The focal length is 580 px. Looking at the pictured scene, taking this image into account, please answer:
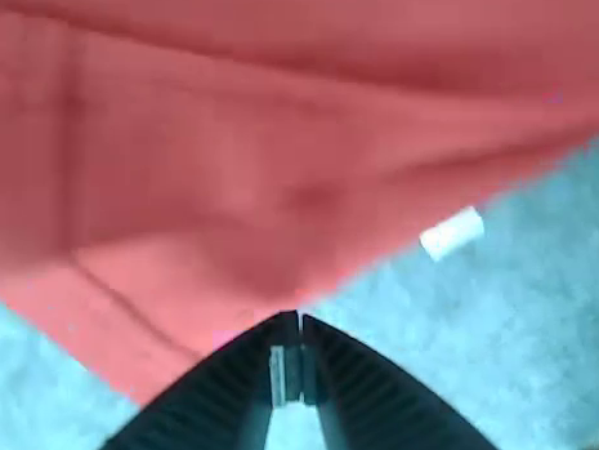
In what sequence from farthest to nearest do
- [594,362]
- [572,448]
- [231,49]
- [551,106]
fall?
[572,448] → [594,362] → [551,106] → [231,49]

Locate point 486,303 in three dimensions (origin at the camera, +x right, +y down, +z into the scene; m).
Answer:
(0.052, 0.022, 0.159)

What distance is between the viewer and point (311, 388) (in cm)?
11.9

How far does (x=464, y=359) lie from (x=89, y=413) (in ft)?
0.341

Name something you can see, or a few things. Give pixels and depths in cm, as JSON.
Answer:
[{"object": "small white label", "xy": [451, 234], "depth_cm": 14.2}]

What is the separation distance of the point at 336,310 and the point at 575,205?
0.067 metres

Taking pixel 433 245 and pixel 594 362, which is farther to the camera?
pixel 594 362

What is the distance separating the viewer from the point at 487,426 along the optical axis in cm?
19.4

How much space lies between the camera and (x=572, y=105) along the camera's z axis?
128 millimetres

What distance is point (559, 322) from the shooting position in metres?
0.171

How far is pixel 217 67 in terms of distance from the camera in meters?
0.106

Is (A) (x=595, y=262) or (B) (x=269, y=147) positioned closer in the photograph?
(B) (x=269, y=147)

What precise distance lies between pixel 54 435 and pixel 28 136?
0.271 feet

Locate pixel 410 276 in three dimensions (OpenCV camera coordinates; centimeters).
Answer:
(2.8, 1.3, 14.7)

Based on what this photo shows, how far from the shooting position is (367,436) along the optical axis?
9.2cm

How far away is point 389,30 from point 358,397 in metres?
0.068

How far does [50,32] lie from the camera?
9.9cm

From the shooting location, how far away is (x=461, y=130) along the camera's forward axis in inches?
4.94
